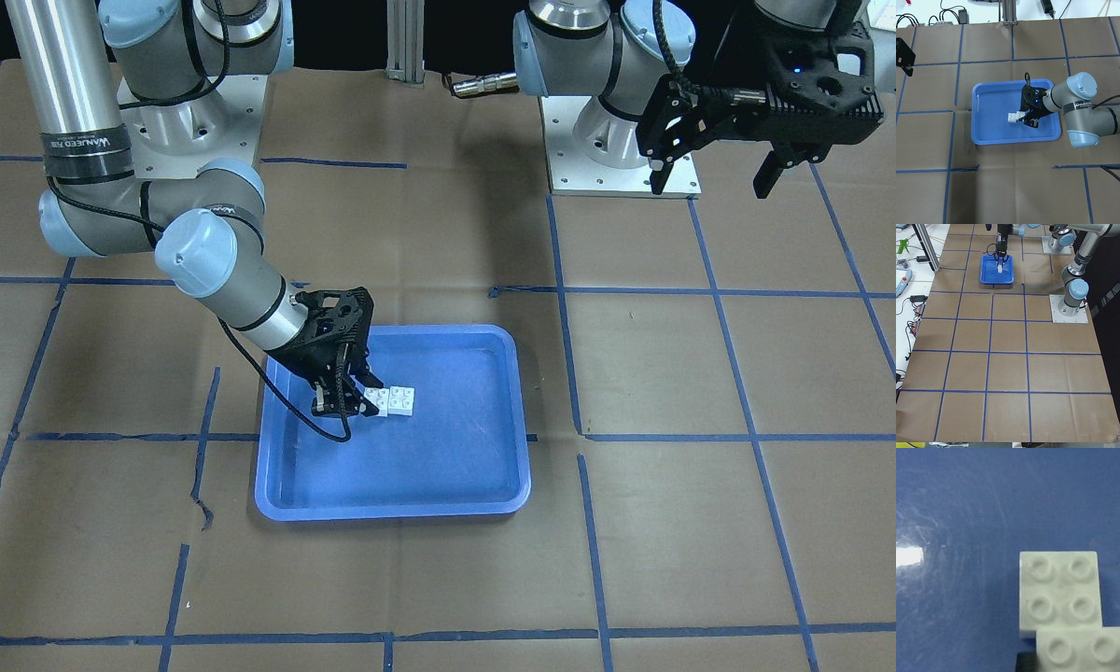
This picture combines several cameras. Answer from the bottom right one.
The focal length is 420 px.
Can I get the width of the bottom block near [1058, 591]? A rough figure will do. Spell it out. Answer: Three centimetres
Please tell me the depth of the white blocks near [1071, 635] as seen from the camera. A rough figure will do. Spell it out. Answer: Fifteen centimetres
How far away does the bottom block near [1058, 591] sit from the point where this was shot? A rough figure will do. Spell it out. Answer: Seventeen centimetres
